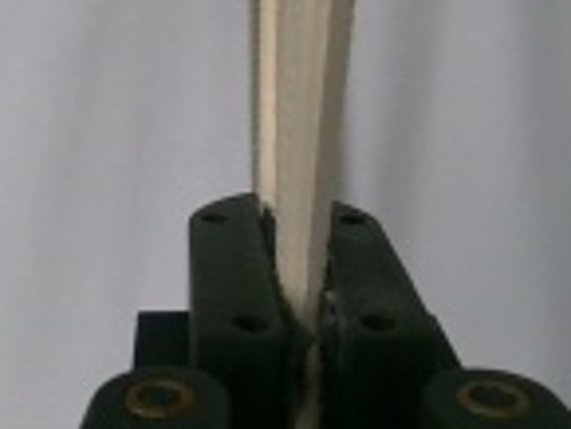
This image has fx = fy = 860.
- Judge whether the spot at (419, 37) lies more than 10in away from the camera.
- no
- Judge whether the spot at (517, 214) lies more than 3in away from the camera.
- yes
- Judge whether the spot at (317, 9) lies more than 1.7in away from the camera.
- yes
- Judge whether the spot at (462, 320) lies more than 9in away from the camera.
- no
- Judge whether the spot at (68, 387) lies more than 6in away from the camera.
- yes
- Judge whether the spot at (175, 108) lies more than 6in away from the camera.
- yes
